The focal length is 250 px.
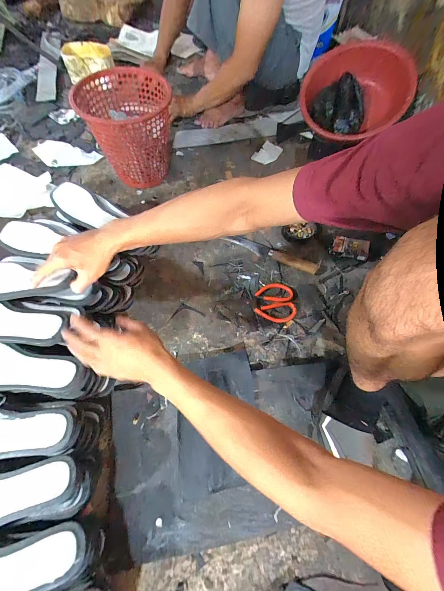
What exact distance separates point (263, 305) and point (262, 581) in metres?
0.524

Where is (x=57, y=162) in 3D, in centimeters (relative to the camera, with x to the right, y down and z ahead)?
(-58.0, -47.0, 88.6)

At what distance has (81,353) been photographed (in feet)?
1.256

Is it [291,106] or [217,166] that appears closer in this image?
[217,166]

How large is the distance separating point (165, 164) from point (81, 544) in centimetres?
91.4

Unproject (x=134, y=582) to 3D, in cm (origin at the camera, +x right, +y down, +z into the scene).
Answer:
(-14.9, 49.2, 43.0)

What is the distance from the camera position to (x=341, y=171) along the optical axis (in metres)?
0.273

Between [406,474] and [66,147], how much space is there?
1.352 meters

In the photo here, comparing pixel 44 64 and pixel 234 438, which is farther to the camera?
pixel 44 64

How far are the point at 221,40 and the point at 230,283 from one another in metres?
0.849

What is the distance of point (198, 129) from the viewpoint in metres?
0.981

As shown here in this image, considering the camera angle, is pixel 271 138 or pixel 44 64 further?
pixel 44 64

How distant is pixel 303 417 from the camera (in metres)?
0.546

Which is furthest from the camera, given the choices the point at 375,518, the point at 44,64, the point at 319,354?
the point at 44,64

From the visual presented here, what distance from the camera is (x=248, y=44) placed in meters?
0.737

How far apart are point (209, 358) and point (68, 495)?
0.337 metres

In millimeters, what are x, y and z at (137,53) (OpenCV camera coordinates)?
(-412, -1179, 1223)

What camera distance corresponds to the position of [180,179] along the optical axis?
0.867 meters

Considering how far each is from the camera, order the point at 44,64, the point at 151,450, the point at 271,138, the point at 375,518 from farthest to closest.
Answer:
the point at 44,64 > the point at 271,138 > the point at 151,450 > the point at 375,518

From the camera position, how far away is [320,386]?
1.870ft

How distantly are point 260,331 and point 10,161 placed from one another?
1.022 meters

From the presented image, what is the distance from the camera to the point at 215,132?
97.8cm

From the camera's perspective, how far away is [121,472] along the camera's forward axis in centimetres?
49.3
